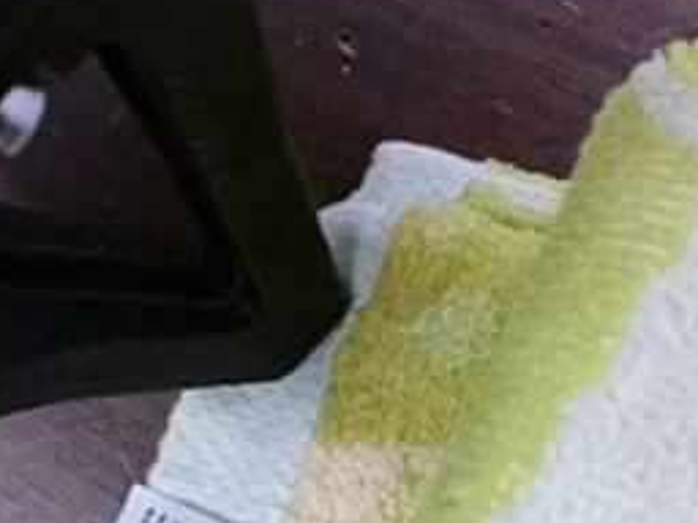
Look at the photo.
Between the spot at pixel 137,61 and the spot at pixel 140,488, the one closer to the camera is the spot at pixel 137,61.
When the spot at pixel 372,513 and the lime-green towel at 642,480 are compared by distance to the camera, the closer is the lime-green towel at 642,480.
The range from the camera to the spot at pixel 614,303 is 8cm.
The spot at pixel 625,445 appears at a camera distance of 7cm.
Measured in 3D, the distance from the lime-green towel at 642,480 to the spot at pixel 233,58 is 5cm.
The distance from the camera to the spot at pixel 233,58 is 7cm.
